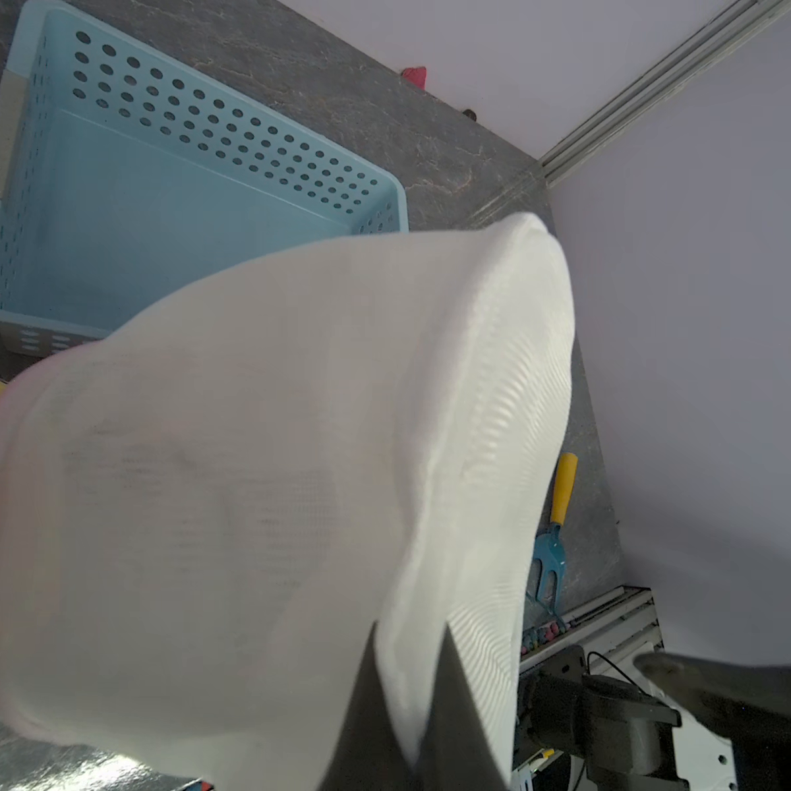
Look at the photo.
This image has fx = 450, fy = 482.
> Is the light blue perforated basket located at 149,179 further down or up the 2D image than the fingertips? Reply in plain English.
In the 2D image, the light blue perforated basket located at 149,179 appears further up.
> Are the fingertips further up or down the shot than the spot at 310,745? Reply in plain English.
The fingertips are further up in the shot.
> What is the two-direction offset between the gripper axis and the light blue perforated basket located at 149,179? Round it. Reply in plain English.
To line the gripper up with the light blue perforated basket located at 149,179 in its own frame, it should move 21 cm left and 7 cm up.
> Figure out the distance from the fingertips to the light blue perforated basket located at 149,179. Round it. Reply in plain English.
Straight-line range from the fingertips to the light blue perforated basket located at 149,179: 41 cm.
